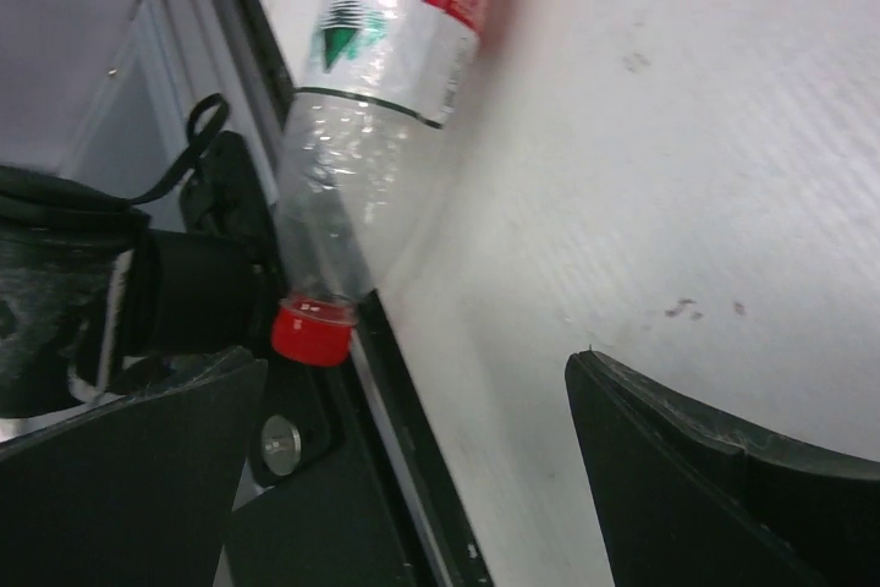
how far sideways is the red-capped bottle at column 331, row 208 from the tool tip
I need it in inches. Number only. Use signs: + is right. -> -1.2
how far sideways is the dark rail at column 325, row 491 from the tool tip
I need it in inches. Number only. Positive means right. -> -1.7
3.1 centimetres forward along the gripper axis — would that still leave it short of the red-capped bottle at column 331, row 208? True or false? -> true
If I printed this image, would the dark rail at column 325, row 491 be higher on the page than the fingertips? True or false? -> false
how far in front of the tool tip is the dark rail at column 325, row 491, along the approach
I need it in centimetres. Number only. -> 0.9
